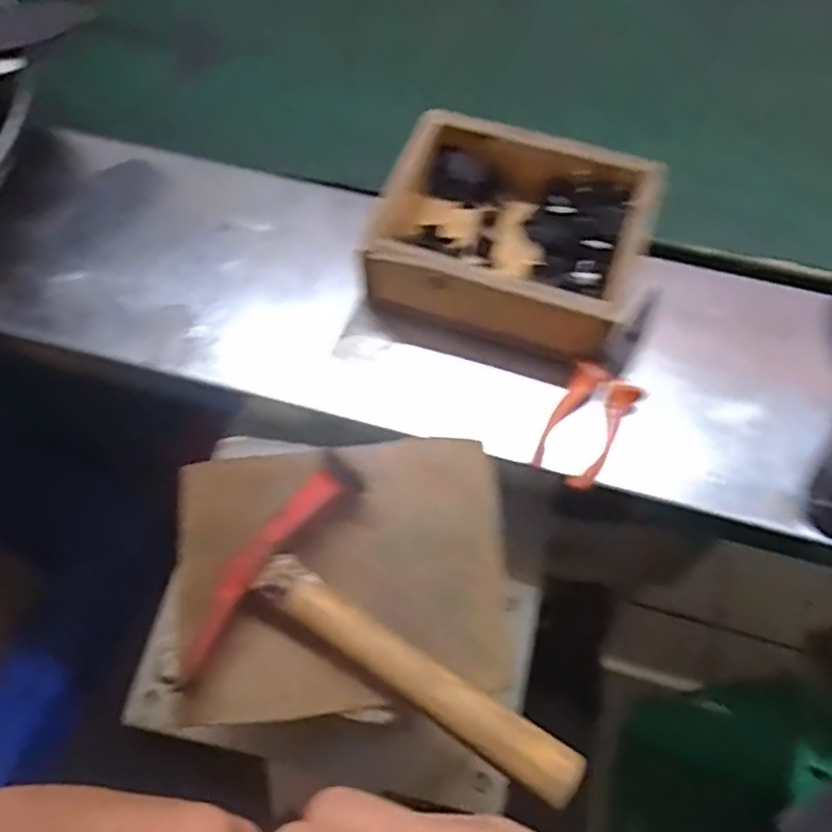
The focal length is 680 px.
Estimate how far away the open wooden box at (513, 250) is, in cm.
49.8
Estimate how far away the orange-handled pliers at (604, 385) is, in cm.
47.6
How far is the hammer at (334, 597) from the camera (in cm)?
35.3
